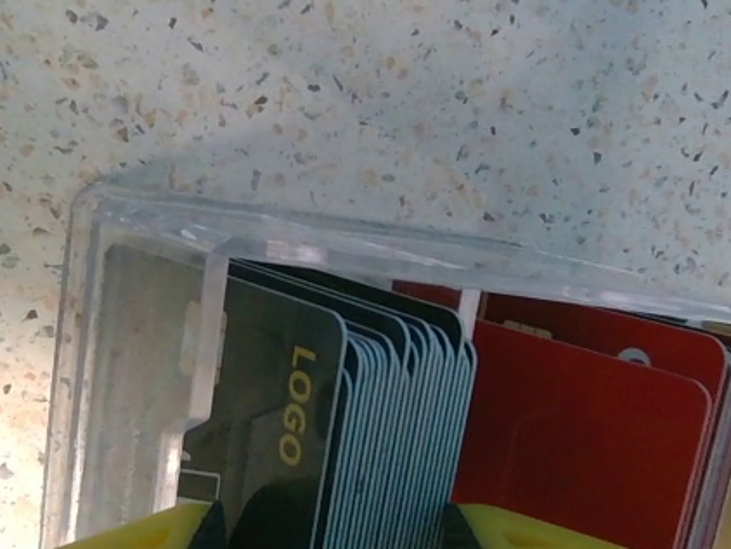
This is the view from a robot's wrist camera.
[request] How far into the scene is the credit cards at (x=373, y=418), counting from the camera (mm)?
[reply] About 82mm
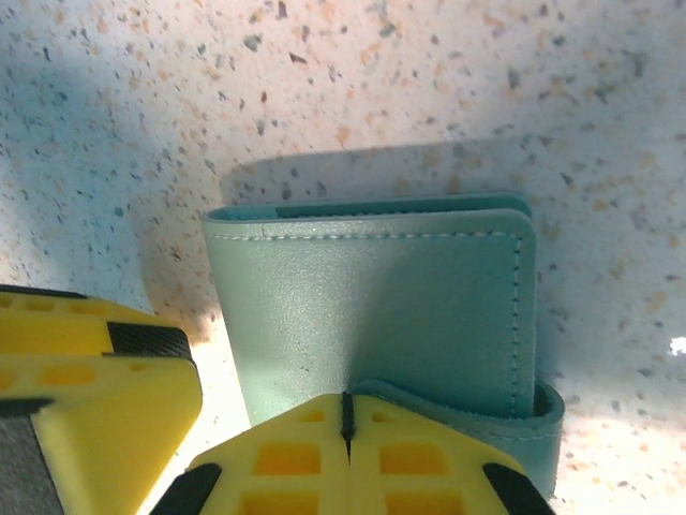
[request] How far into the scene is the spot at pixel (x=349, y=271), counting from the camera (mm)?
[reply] About 84mm
